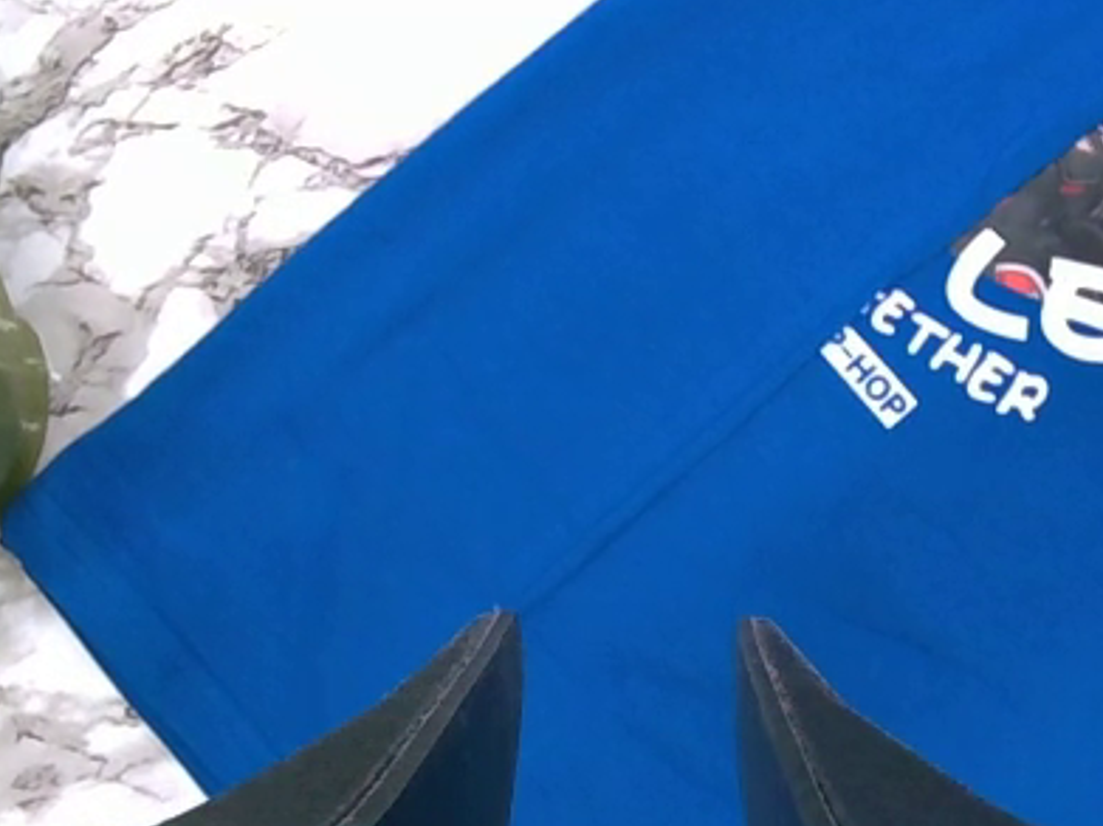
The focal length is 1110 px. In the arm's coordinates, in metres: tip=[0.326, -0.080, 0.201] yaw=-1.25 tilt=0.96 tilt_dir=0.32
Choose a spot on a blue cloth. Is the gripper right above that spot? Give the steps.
Blue cloth: at (548, 384)
Where the gripper would land: (644, 622)
Offset right in the image ~ -0.028 m
Offset up in the image ~ 0.070 m
Image right, in the arm's axes = (cos(yaw), sin(yaw)) = (cos(-1.25), sin(-1.25)) = (0.315, -0.949)
Image up, in the arm's axes = (-sin(yaw), cos(yaw)) = (0.949, 0.315)
Move = offset right * image right + offset up * image up = -0.028 * (0.315, -0.949) + 0.070 * (0.949, 0.315) = (0.058, 0.049) m
Goal = tip + move = (0.326, -0.080) + (0.058, 0.049) = (0.384, -0.031) m
Distance to move = sqrt(0.058**2 + 0.049**2) = 0.076 m
Lined up (within 0.02 m)? 0.076 >= 0.02, so no
